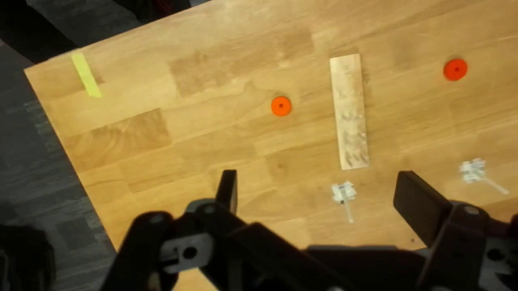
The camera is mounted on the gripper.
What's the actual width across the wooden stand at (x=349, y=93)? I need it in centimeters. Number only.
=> 5.6
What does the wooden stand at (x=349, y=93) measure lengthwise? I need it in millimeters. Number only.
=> 218
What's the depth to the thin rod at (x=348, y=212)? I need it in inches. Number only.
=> 24.5
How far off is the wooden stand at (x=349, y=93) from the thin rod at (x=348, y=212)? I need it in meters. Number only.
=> 0.249
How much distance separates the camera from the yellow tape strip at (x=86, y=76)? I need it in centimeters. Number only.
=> 57.7
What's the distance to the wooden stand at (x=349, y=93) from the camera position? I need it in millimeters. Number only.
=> 547
